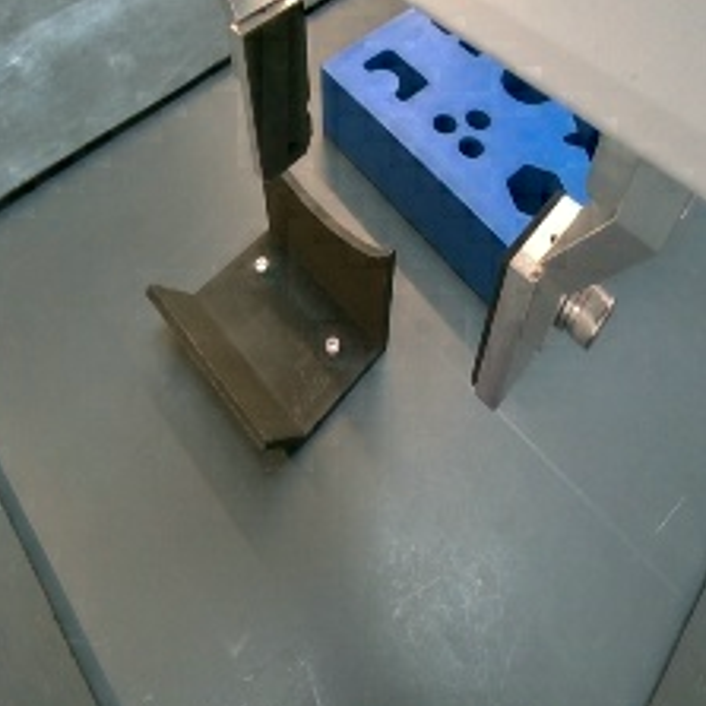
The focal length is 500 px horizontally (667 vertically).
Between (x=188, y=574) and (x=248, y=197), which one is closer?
(x=188, y=574)

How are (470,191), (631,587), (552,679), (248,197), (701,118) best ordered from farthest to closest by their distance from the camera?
(248,197), (470,191), (631,587), (552,679), (701,118)

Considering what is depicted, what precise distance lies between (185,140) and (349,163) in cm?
14.8

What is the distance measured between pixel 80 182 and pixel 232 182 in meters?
0.13

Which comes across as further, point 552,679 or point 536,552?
point 536,552

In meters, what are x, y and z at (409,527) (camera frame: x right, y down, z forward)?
(0.033, 0.077, 0.291)

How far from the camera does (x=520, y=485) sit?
0.30 metres

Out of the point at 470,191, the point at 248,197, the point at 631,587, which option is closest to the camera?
the point at 631,587

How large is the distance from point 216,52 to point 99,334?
0.812 feet

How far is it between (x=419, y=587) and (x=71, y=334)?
0.27 metres

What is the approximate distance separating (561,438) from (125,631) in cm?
27.0

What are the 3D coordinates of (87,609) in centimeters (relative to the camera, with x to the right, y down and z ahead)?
(-14.5, 10.5, 26.9)

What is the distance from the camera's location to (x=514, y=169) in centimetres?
35.0

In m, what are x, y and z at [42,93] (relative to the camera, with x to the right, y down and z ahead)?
(-0.257, -0.161, 0.404)

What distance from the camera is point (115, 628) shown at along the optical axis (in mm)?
264

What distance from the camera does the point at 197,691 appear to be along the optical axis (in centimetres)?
25.2

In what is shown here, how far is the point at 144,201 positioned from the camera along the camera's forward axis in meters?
0.40

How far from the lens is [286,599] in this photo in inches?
10.70

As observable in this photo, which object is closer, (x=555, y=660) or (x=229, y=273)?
(x=555, y=660)

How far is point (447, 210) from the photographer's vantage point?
0.35 m

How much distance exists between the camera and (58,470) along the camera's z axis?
0.30 meters

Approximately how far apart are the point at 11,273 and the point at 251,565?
0.26 metres

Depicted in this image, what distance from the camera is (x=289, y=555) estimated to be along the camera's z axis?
282 mm
